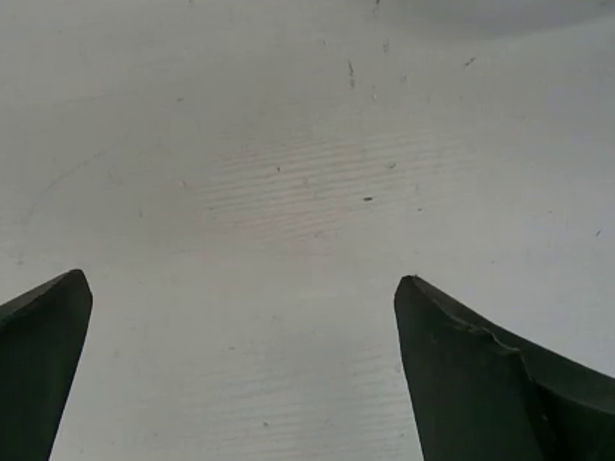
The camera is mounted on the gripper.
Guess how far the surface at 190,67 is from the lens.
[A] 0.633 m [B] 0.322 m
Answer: B
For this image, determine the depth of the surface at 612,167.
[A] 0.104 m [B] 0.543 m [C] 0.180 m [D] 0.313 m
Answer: D
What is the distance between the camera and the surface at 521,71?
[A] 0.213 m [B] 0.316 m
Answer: B
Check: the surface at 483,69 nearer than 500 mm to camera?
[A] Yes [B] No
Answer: A
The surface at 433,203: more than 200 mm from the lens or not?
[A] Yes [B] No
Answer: A
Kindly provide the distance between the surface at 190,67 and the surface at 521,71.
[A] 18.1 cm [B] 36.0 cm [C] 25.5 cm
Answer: A
